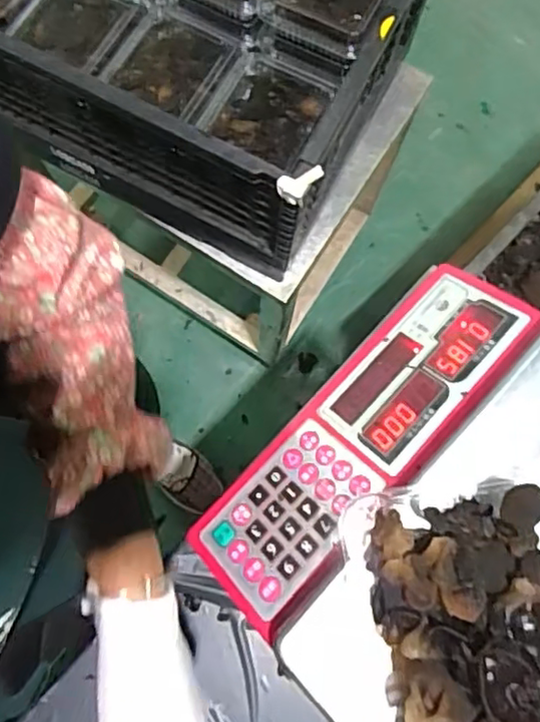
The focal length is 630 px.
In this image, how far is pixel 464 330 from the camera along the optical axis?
49.7 cm

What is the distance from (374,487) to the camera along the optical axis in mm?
460

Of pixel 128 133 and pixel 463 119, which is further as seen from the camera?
pixel 463 119

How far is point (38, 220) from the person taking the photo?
1.163ft

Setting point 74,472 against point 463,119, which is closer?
point 74,472

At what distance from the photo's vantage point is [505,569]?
394mm

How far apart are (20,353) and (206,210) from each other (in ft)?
1.253

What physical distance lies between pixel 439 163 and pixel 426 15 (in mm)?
397

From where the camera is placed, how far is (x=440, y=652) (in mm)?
382

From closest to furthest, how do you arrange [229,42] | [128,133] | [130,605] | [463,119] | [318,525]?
[130,605], [318,525], [128,133], [229,42], [463,119]

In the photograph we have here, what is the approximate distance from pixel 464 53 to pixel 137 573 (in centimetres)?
153.3

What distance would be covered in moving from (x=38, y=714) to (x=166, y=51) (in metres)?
0.649

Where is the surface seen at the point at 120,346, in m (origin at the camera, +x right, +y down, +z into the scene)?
(-0.095, -0.011, 0.400)

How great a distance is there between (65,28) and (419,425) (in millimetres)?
613

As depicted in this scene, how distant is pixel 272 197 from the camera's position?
57.6 cm

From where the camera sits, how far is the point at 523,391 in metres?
0.441

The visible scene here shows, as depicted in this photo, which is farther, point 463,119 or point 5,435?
point 463,119

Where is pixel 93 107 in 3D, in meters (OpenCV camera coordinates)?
(-0.179, -0.256, 0.599)

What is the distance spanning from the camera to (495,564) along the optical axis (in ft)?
1.297

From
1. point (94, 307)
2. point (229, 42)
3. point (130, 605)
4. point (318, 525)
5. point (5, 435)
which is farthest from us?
point (229, 42)

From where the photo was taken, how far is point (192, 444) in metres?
1.309

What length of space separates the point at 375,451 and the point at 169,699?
203 millimetres

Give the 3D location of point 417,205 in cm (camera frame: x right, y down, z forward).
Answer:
(33.3, -35.7, 140.8)
